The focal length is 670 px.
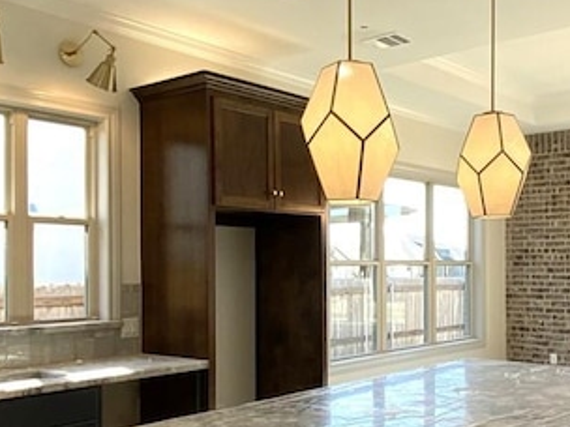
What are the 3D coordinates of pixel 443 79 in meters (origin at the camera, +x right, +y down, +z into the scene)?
(1.41, -1.18, 5.93)

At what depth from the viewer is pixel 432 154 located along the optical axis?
655cm

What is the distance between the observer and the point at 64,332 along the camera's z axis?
12.8 ft

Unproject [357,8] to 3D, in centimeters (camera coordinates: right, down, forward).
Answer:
(43, -117, 392)

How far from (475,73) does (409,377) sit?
3740 millimetres

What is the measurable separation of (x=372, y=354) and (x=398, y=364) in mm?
355

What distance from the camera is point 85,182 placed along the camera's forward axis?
4185 millimetres

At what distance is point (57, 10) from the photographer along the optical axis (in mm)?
3990

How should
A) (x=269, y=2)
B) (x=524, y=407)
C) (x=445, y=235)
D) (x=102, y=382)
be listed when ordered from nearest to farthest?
1. (x=524, y=407)
2. (x=102, y=382)
3. (x=269, y=2)
4. (x=445, y=235)

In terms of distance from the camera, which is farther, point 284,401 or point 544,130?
point 544,130

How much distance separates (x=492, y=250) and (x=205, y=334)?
4390mm

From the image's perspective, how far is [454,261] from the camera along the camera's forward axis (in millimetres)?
6927

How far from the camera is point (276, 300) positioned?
4700 millimetres

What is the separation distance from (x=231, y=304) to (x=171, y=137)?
1.25 m

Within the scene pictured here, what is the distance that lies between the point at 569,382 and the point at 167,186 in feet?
8.20

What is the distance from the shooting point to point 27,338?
375 cm

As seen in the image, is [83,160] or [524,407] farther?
[83,160]

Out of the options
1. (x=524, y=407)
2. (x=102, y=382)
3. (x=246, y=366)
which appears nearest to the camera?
(x=524, y=407)

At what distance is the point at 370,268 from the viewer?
5.97 metres

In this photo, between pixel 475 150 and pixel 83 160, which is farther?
pixel 83 160

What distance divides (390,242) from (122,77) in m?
2.95

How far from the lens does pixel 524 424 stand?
2.16 metres

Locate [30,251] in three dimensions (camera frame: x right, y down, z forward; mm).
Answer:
(-1373, 221, 3895)
